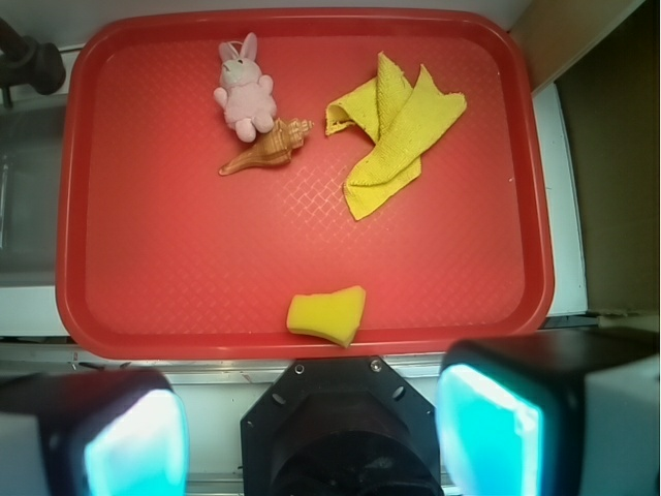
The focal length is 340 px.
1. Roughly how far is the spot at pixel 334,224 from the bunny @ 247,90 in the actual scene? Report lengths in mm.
127 millimeters
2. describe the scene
A red tray holds a small pink and white plush bunny, a brown spiral seashell, a crumpled yellow cloth and a yellow sponge-like piece. A dark faucet and grey basin are at the left, and a brown panel is at the right. The gripper's dark jaws with bright cyan glowing faces are at the bottom.
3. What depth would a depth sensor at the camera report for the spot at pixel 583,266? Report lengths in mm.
298 millimeters
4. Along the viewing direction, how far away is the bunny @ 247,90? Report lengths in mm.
264 millimeters
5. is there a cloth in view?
Yes, there is.
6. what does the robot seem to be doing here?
It looks like it's getting ready to pick up or sort small objects on a tray, though nothing is being held yet.
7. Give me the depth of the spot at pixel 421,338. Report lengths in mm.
270 millimeters
